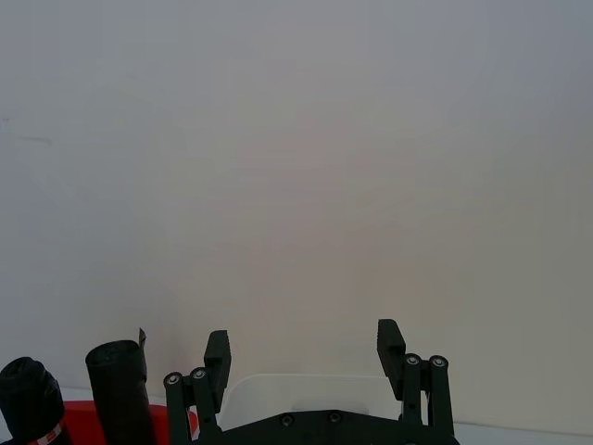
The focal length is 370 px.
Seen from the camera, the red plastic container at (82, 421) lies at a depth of 405 mm.
